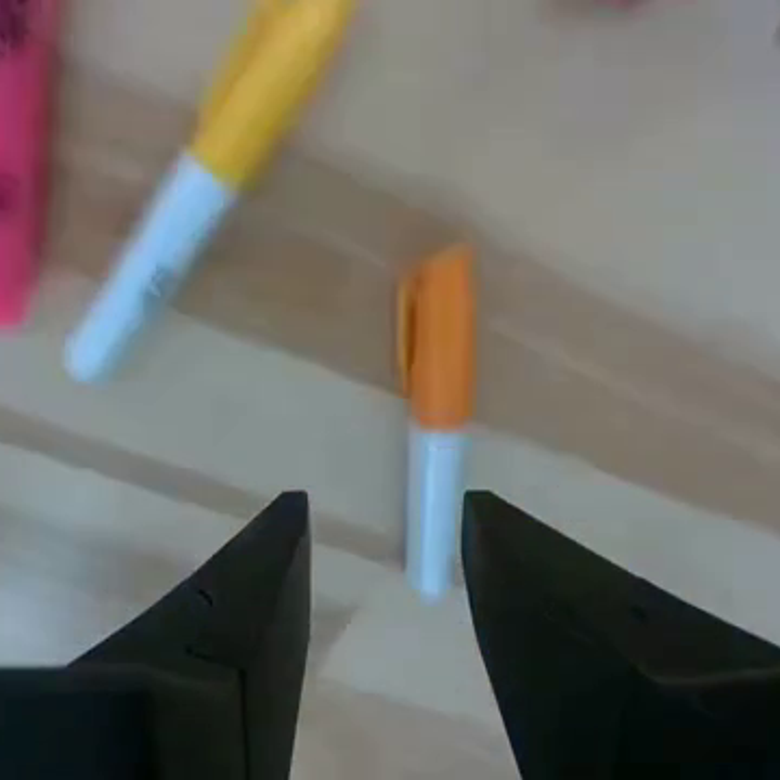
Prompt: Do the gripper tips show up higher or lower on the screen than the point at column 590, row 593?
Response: Higher.

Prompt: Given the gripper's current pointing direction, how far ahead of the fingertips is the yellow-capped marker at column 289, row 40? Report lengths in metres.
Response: 0.029 metres.

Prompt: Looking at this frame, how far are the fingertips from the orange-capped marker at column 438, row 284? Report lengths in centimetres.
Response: 4.7 centimetres.

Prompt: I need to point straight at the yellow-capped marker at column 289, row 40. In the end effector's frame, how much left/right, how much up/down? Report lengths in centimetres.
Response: 1.5 centimetres left, 6.9 centimetres up.

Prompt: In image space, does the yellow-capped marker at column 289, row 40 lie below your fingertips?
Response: No.

